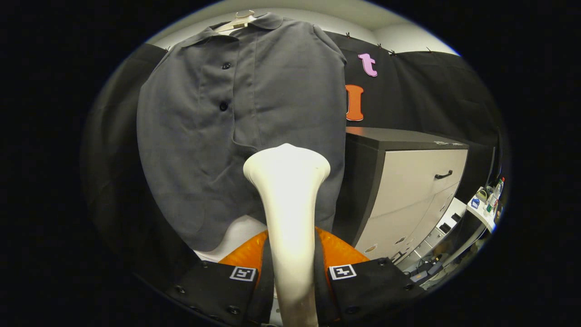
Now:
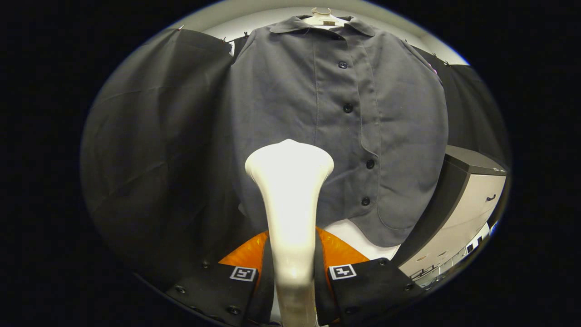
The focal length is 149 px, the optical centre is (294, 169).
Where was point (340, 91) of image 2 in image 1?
[218, 92]
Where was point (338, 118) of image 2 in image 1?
[215, 118]
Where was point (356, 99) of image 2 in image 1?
[229, 96]
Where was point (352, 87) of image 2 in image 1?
[228, 85]
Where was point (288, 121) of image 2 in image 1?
[176, 128]
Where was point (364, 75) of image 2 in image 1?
[244, 70]
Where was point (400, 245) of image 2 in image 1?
hidden
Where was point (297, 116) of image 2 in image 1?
[182, 123]
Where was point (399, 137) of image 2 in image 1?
[280, 125]
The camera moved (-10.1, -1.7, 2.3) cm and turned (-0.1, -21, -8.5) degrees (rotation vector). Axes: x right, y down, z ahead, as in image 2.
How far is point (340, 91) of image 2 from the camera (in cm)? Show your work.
In image 1: (218, 92)
Lens distortion: too large to triangulate
Depth ~ 20.0 cm
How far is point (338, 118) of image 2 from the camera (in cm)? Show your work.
In image 1: (215, 118)
Lens distortion: too large to triangulate
Depth ~ 21.1 cm
